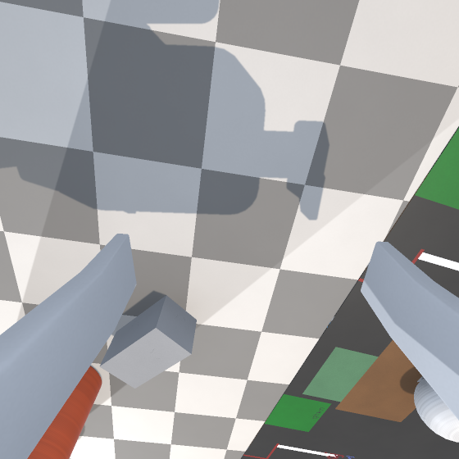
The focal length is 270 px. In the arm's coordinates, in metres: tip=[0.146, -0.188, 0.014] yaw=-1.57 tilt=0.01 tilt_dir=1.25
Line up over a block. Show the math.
Block: pixel (151, 343)
Where the gripper would land: (245, 212)
Gap right in the image ~ -0.051 m
Gap up in the image ~ -0.073 m
Image right, in the arm's axes = (cos(yaw), sin(yaw)) = (cos(-1.57), sin(-1.57)) = (0.001, -1.000)
Image up, in the arm's axes = (-sin(yaw), cos(yaw)) = (1.000, 0.001)
Move = gap right * image right + gap up * image up = -0.051 * (0.001, -1.000) + (-0.073) * (1.000, 0.001) = (-0.073, 0.051) m
New position = tip + move = (0.146, -0.188) + (-0.073, 0.051) = (0.073, -0.137) m
Length of the move = sqrt((-0.073)**2 + 0.051**2) = 0.089 m
Lined up before moving (within 0.02 m)? 0.089 >= 0.02, so no
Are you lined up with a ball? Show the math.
Ball: pixel (435, 412)
Where the gripper would land: (245, 212)
Gap right in the image ~ 0.134 m
Gap up in the image ~ -0.128 m
Image right, in the arm's axes = (cos(yaw), sin(yaw)) = (cos(-1.57), sin(-1.57)) = (0.001, -1.000)
Image up, in the arm's axes = (-sin(yaw), cos(yaw)) = (1.000, 0.001)
Move = gap right * image right + gap up * image up = 0.134 * (0.001, -1.000) + (-0.128) * (1.000, 0.001) = (-0.128, -0.134) m
New position = tip + move = (0.146, -0.188) + (-0.128, -0.134) = (0.018, -0.322) m
Length of the move = sqrt((-0.128)**2 + (-0.134)**2) = 0.185 m
Lined up (within 0.02 m)? 0.185 >= 0.02, so no
